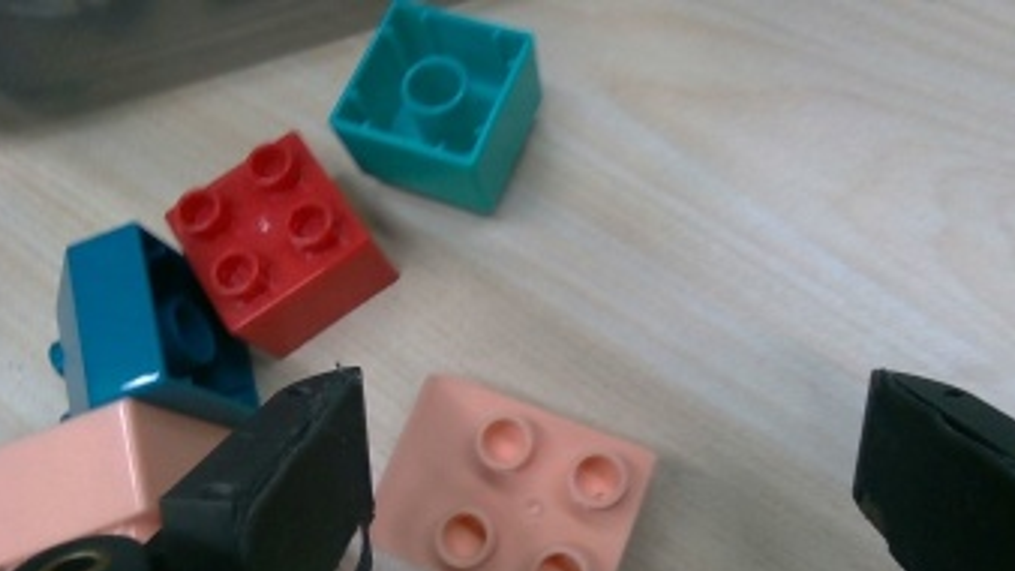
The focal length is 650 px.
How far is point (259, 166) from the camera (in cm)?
12.7
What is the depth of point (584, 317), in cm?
13.6
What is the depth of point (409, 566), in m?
0.12
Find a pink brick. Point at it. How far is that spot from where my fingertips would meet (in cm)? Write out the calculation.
Where the fingertips would meet: at (605, 410), depth ≈ 11.2 cm
Pink brick: at (515, 506), depth ≈ 10.9 cm
Forward = object depth - fingertip depth = 10.9 - 11.2 = -0.3 cm
Right of the fingertips ≈ -1.5 cm
Down from the fingertips ≈ 1.6 cm
Distance = √(forward² + right² + down²) = √((-0.3)² + (-1.5)² + 1.6²) = 2.2 cm
